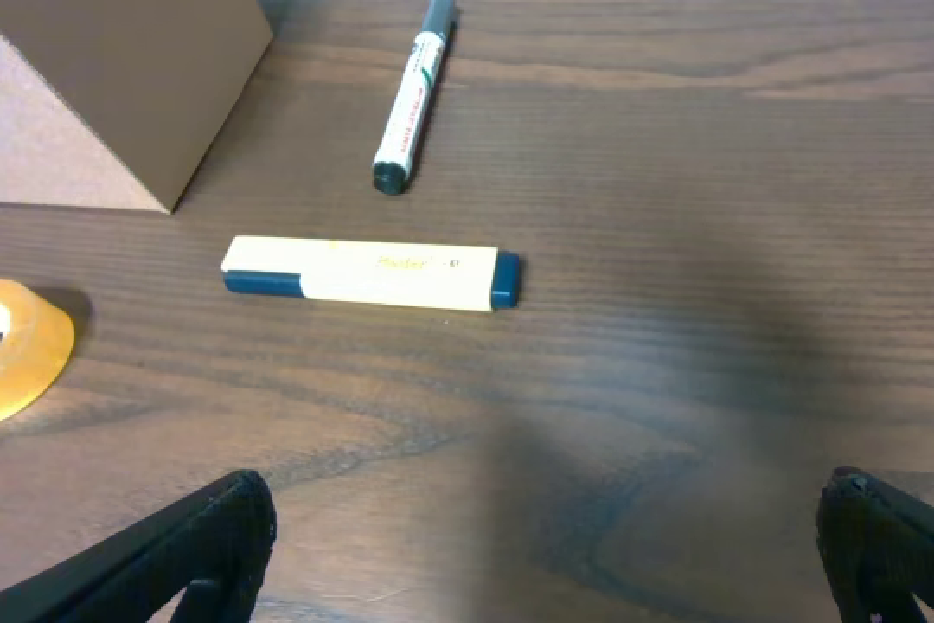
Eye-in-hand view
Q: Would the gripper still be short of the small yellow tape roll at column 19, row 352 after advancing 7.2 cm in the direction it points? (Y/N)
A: Y.
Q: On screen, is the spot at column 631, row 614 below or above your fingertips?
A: Below.
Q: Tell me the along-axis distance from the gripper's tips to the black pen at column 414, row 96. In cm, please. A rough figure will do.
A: 21 cm.
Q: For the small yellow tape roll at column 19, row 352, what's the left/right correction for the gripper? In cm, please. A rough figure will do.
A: 19 cm to the left.
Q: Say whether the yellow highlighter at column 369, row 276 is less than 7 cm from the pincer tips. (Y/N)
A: N.
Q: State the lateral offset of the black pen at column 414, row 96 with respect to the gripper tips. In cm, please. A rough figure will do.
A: 6 cm to the left.
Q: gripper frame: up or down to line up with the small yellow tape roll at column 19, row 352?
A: Down.
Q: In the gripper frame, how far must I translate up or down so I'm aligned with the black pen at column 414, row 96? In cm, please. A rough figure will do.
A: 5 cm up.
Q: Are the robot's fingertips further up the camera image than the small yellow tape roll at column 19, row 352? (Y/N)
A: N.
